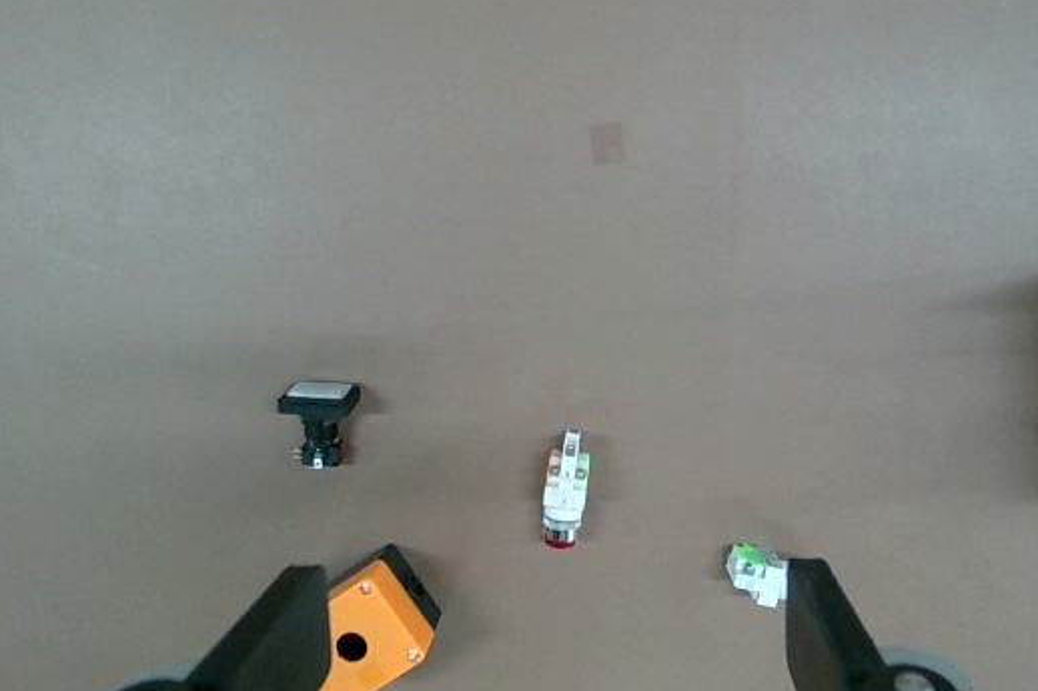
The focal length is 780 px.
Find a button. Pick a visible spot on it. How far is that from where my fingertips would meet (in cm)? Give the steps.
Where the fingertips would meet: pixel (562, 580), depth ≈ 16.4 cm
Button: pixel (566, 491), depth ≈ 55.5 cm
Forward = object depth - fingertip depth = 55.5 - 16.4 = 39.1 cm
Right of the fingertips ≈ -2.2 cm
Down from the fingertips ≈ 8.4 cm
Total distance = sqrt(forward^2 + right^2 + down^2) = sqrt(39.1^2 + (-2.2)^2 + 8.4^2) = 40.1 cm
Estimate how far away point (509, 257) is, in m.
0.577
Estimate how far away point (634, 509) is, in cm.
59.5
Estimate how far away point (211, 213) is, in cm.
57.1
